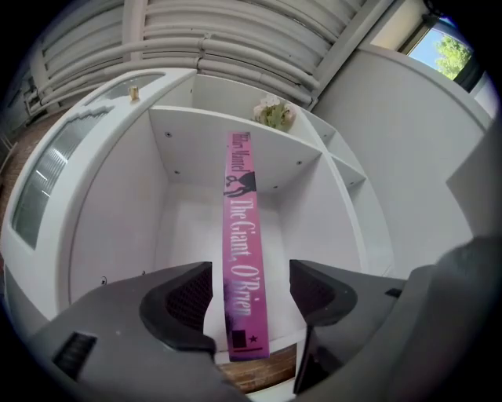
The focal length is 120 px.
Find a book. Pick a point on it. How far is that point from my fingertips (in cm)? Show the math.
Where the fingertips would meet: pixel (259, 255), depth ≈ 11.0 cm
Book: pixel (242, 235), depth ≈ 8.3 cm
Ahead = object depth − fingertip depth = 8.3 − 11.0 = -2.7 cm
Right of the fingertips ≈ -1.4 cm
Down from the fingertips ≈ -2.8 cm
Total distance = √(ahead² + right² + down²) = √((-2.7)² + (-1.4)² + (-2.8)²) = 4.1 cm
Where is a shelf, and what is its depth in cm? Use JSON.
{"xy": [188, 122], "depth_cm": 20.1}
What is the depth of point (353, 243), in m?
0.178
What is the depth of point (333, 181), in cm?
23.8
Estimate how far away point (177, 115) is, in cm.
18.1
